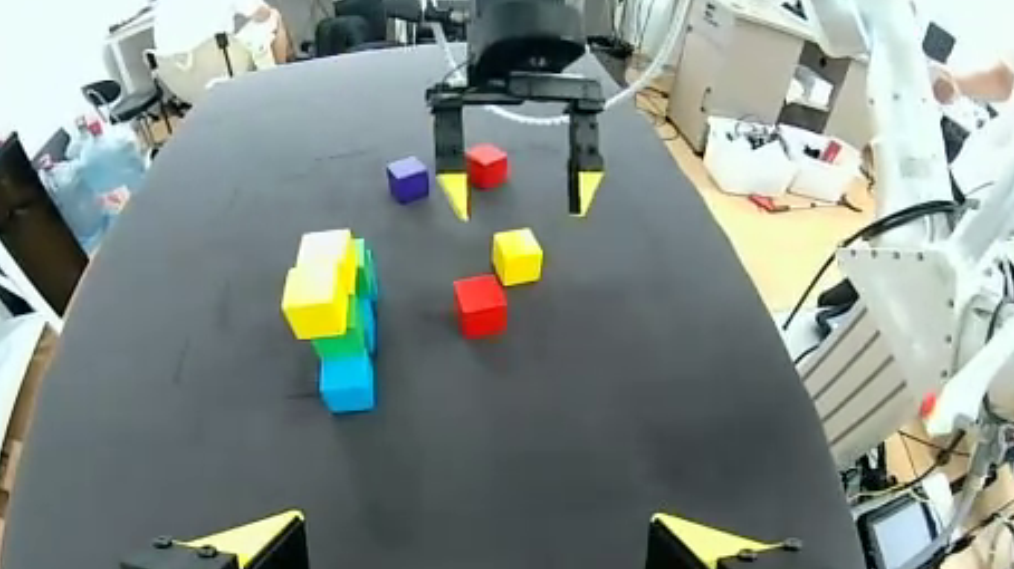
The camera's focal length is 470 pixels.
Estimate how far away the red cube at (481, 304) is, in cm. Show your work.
Physical span ≈ 4.1 cm
Endpoints: (477, 278), (487, 335)
Apparent span = √((487 − 477)² + (335 − 278)²) = 58 px
Depth = focal length × physical span / apparent span = 470 × 4.1 / 58 = 33.2 cm
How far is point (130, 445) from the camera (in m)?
0.290
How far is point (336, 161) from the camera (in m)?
0.481
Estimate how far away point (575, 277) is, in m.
0.379
